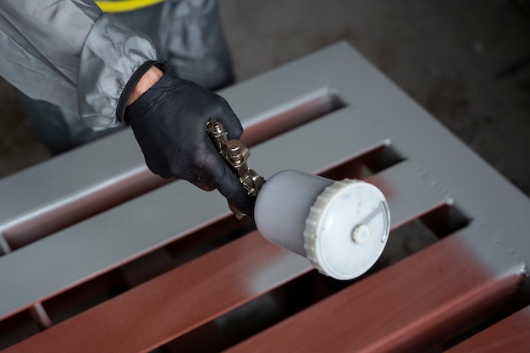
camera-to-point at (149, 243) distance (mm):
1200
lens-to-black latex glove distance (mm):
1080
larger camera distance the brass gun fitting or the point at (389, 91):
point at (389, 91)
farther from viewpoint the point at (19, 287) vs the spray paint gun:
point at (19, 287)
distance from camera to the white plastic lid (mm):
962
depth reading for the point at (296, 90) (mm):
1399
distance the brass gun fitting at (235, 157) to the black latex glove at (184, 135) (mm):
70
